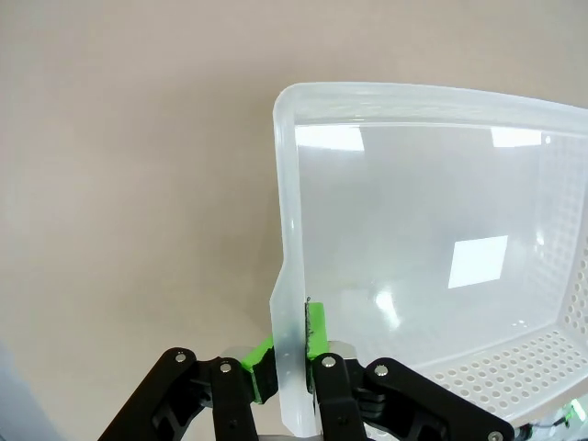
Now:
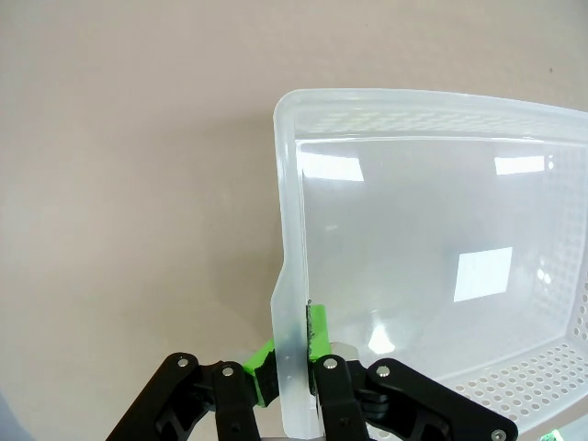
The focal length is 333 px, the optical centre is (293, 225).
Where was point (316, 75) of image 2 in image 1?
[434, 66]
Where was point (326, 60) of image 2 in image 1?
[442, 52]
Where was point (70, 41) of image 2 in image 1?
[136, 12]
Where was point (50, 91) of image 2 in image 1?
[113, 71]
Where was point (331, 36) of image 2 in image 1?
[444, 28]
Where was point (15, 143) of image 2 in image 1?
[63, 135]
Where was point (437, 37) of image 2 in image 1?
[528, 37]
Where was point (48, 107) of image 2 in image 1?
[110, 90]
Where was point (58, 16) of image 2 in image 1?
out of view
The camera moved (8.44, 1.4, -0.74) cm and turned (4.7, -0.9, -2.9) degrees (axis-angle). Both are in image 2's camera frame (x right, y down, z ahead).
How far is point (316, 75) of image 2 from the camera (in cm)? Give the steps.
In image 1: (434, 66)
Lens distortion: too large to triangulate
Estimated depth: about 20.0 cm
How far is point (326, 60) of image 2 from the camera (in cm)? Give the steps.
In image 1: (442, 52)
Lens distortion: too large to triangulate
Estimated depth: about 19.8 cm
